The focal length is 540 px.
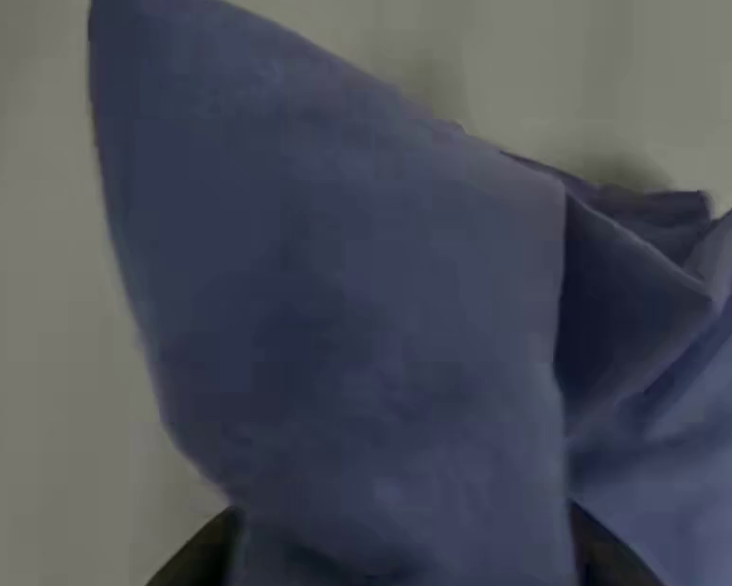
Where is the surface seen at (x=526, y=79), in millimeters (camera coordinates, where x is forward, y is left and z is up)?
(163, -53, 70)

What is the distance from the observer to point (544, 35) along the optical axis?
0.550ft

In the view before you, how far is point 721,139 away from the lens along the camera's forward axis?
0.19 metres

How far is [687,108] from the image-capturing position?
186 millimetres

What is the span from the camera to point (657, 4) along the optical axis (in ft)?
0.63

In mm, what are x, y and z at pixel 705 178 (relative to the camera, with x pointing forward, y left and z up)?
(183, -135, 44)

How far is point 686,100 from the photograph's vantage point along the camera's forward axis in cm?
18.7

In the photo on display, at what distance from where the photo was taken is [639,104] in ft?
0.58

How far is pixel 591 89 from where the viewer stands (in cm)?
16.9

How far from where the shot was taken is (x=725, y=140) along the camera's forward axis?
193 mm

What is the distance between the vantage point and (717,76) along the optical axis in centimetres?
19.9

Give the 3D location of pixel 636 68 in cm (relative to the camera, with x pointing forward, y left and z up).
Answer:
(17.9, -10.5, 8.6)
